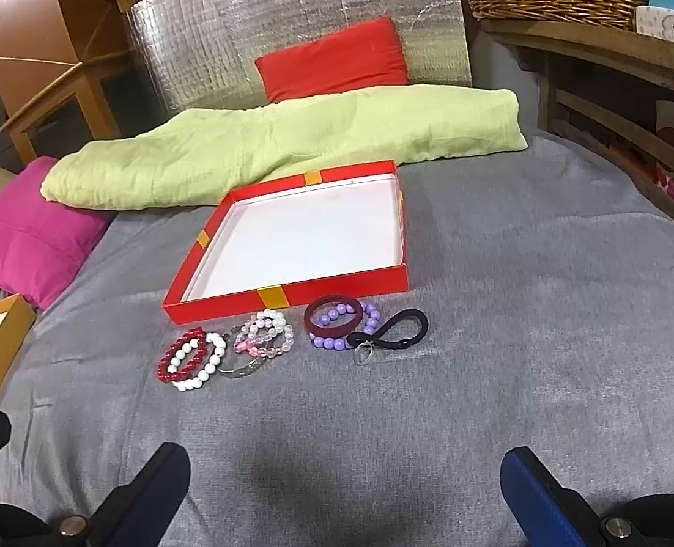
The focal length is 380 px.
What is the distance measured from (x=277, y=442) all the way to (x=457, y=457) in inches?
5.26

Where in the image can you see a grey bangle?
(241, 373)

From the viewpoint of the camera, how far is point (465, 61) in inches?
37.68

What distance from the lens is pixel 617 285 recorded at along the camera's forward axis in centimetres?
30.5

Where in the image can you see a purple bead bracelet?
[330, 342]

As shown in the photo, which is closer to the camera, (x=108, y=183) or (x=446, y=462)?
(x=446, y=462)

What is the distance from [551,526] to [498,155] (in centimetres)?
62.5

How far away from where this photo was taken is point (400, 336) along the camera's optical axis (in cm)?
31.1

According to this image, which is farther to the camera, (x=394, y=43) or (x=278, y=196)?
(x=394, y=43)

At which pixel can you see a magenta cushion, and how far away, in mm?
[24, 243], 561 mm

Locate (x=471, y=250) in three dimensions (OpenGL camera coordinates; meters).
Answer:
(0.144, 0.027, -0.387)

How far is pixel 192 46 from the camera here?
985mm

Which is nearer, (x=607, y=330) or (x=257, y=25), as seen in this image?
(x=607, y=330)

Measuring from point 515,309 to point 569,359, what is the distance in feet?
0.22

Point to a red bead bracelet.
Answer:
(169,362)

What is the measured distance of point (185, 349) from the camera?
1.164 ft

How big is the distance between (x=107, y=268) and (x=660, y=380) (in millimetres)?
738

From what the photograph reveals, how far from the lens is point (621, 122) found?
0.66 metres

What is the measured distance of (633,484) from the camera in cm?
17.4

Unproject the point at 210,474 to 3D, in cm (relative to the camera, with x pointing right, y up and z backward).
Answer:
(-10.2, -15.5, -25.4)

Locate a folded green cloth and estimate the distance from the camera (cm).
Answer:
(287,145), 60.5 cm

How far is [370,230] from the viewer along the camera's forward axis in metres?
0.44

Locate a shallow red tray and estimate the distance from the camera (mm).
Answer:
[287, 298], 368 mm
